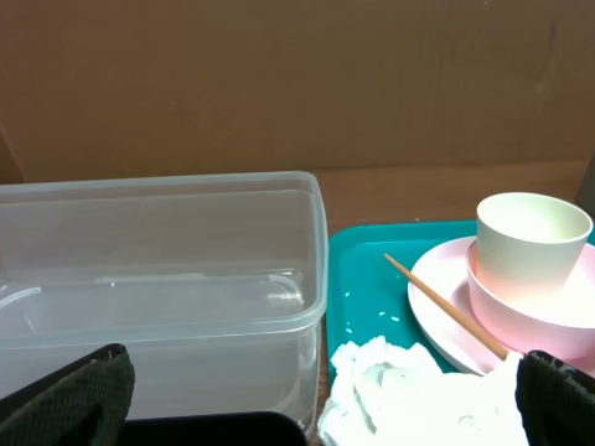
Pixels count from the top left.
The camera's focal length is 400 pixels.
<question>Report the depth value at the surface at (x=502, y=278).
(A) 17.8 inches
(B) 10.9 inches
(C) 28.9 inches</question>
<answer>(B) 10.9 inches</answer>
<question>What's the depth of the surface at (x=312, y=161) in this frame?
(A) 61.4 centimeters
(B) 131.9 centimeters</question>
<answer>(A) 61.4 centimeters</answer>
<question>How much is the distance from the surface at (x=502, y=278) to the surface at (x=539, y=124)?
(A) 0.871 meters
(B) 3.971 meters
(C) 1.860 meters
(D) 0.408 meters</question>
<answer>(D) 0.408 meters</answer>
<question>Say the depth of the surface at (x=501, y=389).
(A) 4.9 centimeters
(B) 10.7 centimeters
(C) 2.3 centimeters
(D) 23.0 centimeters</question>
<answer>(D) 23.0 centimeters</answer>
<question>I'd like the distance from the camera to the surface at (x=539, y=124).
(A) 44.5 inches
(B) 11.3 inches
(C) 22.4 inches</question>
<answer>(C) 22.4 inches</answer>
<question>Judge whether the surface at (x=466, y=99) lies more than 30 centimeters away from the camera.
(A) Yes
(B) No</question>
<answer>(A) Yes</answer>
